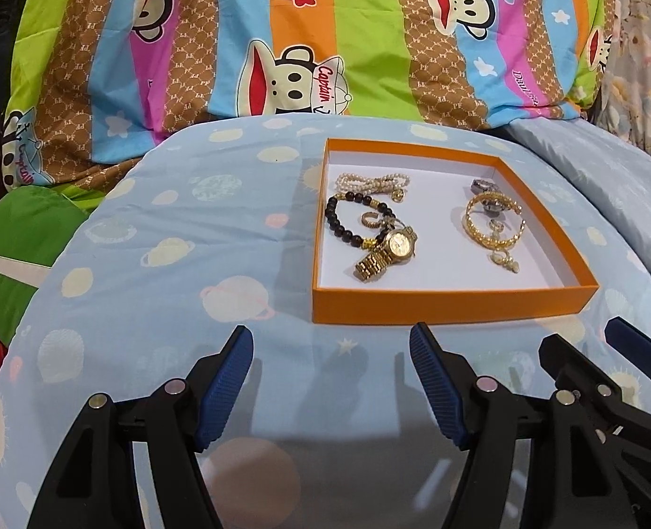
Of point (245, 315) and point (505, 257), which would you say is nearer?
point (245, 315)

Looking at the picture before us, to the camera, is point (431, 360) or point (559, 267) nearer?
point (431, 360)

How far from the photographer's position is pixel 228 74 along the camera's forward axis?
44.8 centimetres

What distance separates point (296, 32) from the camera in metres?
0.424

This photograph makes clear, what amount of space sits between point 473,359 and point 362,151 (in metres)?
0.238

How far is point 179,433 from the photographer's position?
0.057 metres

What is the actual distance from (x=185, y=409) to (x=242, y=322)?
3.85 inches

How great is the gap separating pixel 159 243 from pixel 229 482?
0.187 metres

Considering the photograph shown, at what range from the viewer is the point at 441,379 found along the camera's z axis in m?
0.083

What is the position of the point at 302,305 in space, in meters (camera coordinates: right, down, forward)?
(-0.014, 0.025, 0.176)

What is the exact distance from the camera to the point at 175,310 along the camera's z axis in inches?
6.62

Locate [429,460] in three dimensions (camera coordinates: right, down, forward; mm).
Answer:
(49, 94, 109)

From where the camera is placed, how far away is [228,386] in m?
0.089

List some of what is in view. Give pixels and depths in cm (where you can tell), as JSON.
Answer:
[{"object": "round blue cushion", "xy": [165, 266], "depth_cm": 19.5}, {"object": "dark bead bracelet", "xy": [344, 223]}, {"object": "striped monkey-print quilt", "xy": [330, 39], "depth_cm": 44.3}, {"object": "gold watch", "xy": [389, 252], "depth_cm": 19.7}, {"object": "green pillow", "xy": [23, 247]}, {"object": "silver watch", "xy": [483, 186]}]

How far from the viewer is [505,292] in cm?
14.4

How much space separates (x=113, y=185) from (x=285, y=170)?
0.408 metres

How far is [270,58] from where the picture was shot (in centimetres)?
41.9

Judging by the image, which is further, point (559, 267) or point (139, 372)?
point (559, 267)
